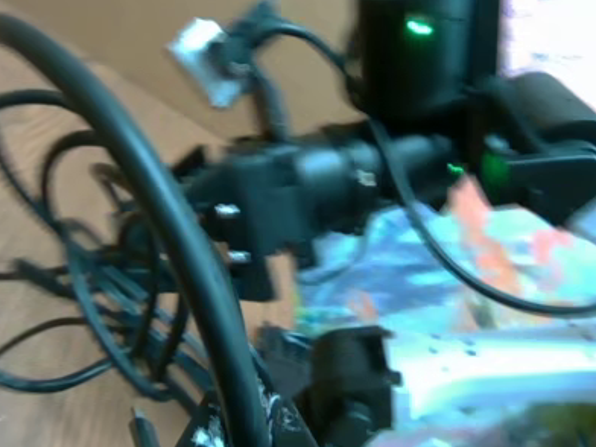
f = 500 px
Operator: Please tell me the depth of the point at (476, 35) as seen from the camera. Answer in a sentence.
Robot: The estimated depth of the point at (476, 35) from the camera is 251 mm.
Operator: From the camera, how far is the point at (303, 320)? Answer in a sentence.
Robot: The point at (303, 320) has a depth from the camera of 1199 mm.
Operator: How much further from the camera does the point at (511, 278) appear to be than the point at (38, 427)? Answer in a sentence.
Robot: From the viewpoint, the point at (511, 278) is farther than the point at (38, 427) by approximately 762 mm.
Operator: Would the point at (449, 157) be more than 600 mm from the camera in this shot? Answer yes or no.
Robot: No.
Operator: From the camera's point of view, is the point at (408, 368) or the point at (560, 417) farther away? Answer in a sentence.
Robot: Checking the point at (560, 417) against the point at (408, 368), the farther from the camera turns out to be the point at (560, 417).
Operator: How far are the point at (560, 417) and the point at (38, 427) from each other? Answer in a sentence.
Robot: The distance separating the point at (560, 417) and the point at (38, 427) is roughly 1459 mm.
